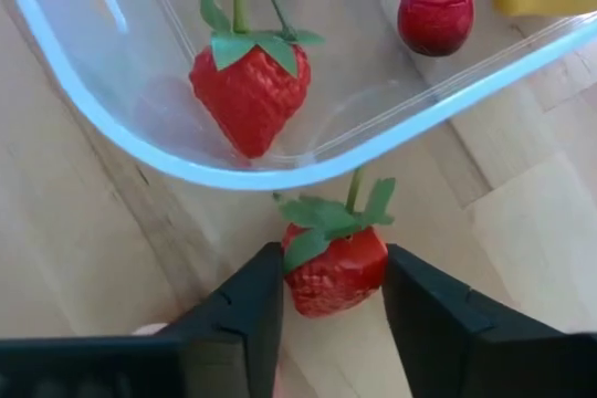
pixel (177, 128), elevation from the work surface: 0.0 cm
